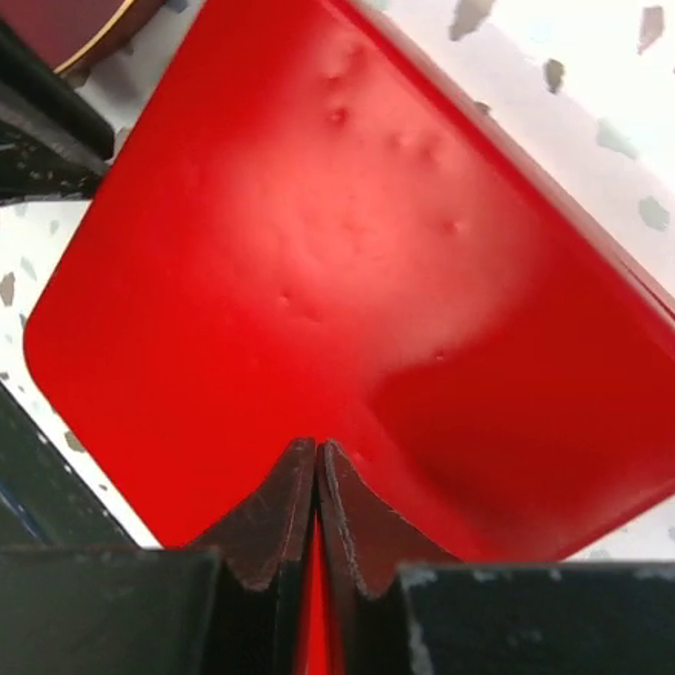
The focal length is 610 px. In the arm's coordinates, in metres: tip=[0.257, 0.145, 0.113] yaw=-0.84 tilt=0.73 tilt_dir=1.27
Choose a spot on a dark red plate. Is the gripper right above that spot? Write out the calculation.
Dark red plate: pixel (69, 22)
Going straight down, the gripper lands at: (361, 411)
Offset right in the picture: about -0.165 m
Offset up in the picture: about 0.137 m
Picture right, in the arm's axes = (cos(yaw), sin(yaw)) = (cos(-0.84), sin(-0.84)) = (0.667, -0.745)
Picture up, in the arm's axes = (-sin(yaw), cos(yaw)) = (0.745, 0.667)
Move = offset right * picture right + offset up * picture up = -0.165 * (0.667, -0.745) + 0.137 * (0.745, 0.667) = (-0.008, 0.214) m
Goal = tip + move = (0.257, 0.145) + (-0.008, 0.214) = (0.249, 0.359) m
Distance to move = sqrt((-0.008)^2 + 0.214^2) = 0.214 m
Lined up (within 0.02 m)? 0.214 >= 0.02, so no
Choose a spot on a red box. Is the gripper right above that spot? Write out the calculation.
Red box: pixel (337, 305)
Going straight down, the gripper lands at: (361, 411)
Offset right in the picture: about -0.009 m
Offset up in the picture: about 0.031 m
Picture right, in the arm's axes = (cos(yaw), sin(yaw)) = (cos(-0.84), sin(-0.84)) = (0.667, -0.745)
Picture up, in the arm's axes = (-sin(yaw), cos(yaw)) = (0.745, 0.667)
Move = offset right * picture right + offset up * picture up = -0.009 * (0.667, -0.745) + 0.031 * (0.745, 0.667) = (0.017, 0.027) m
Goal = tip + move = (0.257, 0.145) + (0.017, 0.027) = (0.274, 0.172) m
Distance to move = sqrt(0.017^2 + 0.027^2) = 0.032 m
Lined up (within 0.02 m)? 0.032 >= 0.02, so no
